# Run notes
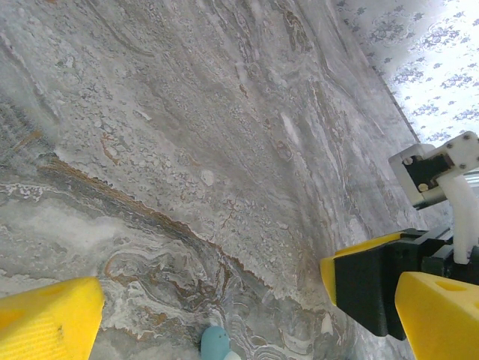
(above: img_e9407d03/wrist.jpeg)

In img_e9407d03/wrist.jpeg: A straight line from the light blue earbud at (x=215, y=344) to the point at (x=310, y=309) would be 11.6 centimeters long.
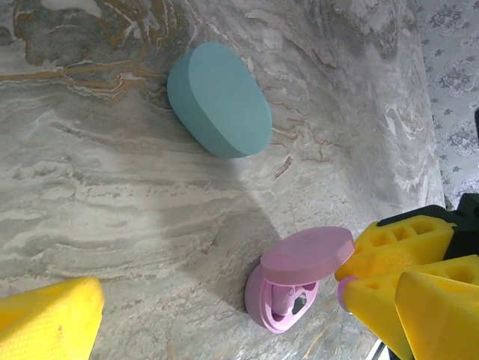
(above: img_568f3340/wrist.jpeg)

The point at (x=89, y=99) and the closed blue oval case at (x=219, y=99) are 5.4 centimeters apart.
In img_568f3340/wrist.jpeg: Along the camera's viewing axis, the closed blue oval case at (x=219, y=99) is 13.4 centimeters out.
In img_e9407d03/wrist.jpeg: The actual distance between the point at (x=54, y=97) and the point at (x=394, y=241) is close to 20.9 centimeters.
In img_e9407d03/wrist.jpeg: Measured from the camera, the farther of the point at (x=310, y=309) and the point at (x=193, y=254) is the point at (x=310, y=309).
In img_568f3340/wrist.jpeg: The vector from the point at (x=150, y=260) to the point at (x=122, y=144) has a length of 5.3 centimeters.
